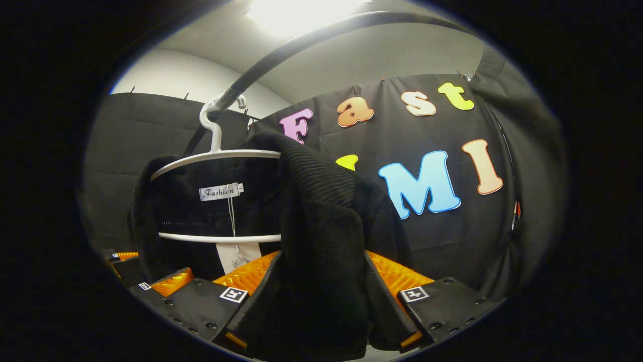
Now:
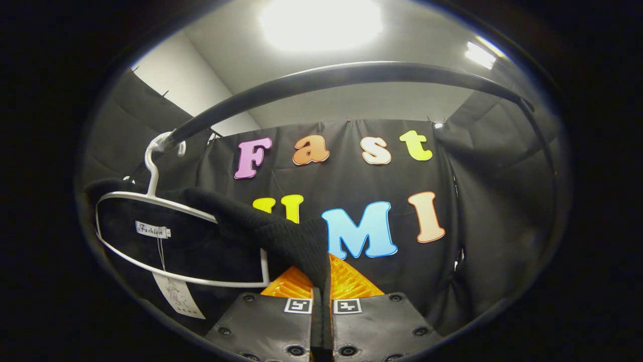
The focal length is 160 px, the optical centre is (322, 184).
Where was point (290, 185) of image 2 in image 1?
[341, 147]
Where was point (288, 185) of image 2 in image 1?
[338, 148]
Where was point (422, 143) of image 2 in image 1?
[460, 93]
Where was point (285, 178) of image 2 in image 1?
[334, 142]
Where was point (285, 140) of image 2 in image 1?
[325, 107]
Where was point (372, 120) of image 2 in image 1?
[405, 77]
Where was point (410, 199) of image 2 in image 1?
[464, 147]
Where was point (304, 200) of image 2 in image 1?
[359, 159]
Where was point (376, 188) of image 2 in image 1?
[429, 139]
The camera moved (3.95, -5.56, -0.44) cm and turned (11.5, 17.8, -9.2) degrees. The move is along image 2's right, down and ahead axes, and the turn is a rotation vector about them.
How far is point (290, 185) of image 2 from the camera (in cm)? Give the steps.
Match in image 1: (341, 147)
Lens distortion: small
Corrected for the turn = (341, 147) rotated by (-11.5, -17.8, 9.2) degrees = (294, 179)
Parallax in y = 179 - 185 = -6 px, too small to triangulate
Estimated depth ≈ 85.1 cm
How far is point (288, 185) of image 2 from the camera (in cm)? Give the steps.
Match in image 1: (338, 148)
Lens distortion: small
Corrected for the turn = (338, 148) rotated by (-11.5, -17.8, 9.2) degrees = (291, 180)
Parallax in y = 180 - 185 = -5 px, too small to triangulate
Estimated depth ≈ 85.1 cm
